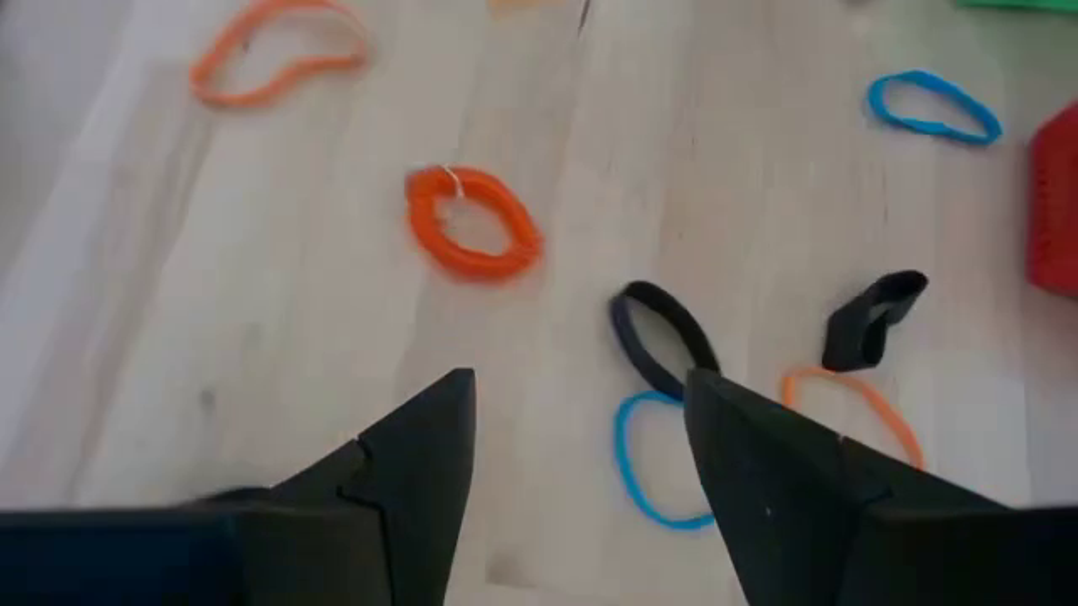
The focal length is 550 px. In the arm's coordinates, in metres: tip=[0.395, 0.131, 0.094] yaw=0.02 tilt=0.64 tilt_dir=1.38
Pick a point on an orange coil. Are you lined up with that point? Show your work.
Orange coil: pixel (440, 182)
Going straight down, the gripper lands at: (523, 420)
Error right in the image ≈ -0.036 m
Error up in the image ≈ 0.094 m
Image right, in the arm's axes = (cos(yaw), sin(yaw)) = (cos(0.02), sin(0.02)) = (1.000, 0.020)
Image up, in the arm's axes = (-sin(yaw), cos(yaw)) = (-0.020, 1.000)
Move = error right × image right + error up × image up = -0.036 × (1.000, 0.020) + 0.094 × (-0.020, 1.000) = (-0.038, 0.093) m
Goal = tip + move = (0.395, 0.131) + (-0.038, 0.093) = (0.357, 0.224) m
Distance to move = √((-0.038)² + 0.093²) = 0.100 m
Lined up (within 0.02 m)? 0.100 ≥ 0.02, so no
